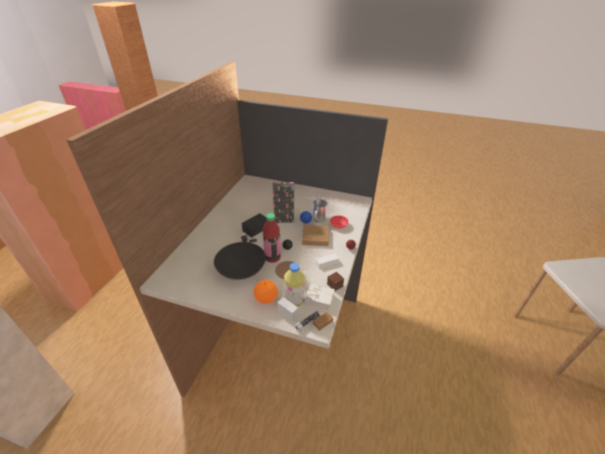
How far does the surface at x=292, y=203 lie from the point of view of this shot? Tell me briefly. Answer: 4.8 feet or so.
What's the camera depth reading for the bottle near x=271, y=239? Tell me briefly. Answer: Around 4.1 feet.
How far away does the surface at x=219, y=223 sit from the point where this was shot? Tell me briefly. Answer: Roughly 5.0 feet from the viewpoint.
